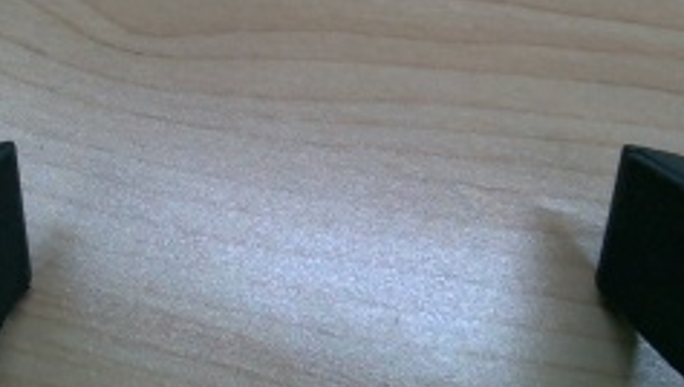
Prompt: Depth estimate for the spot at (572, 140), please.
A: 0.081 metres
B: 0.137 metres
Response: B

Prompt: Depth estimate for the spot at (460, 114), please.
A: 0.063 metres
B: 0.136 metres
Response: B

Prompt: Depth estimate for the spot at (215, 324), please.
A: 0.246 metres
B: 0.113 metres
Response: B

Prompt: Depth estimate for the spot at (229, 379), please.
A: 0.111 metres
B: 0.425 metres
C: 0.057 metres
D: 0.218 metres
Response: A

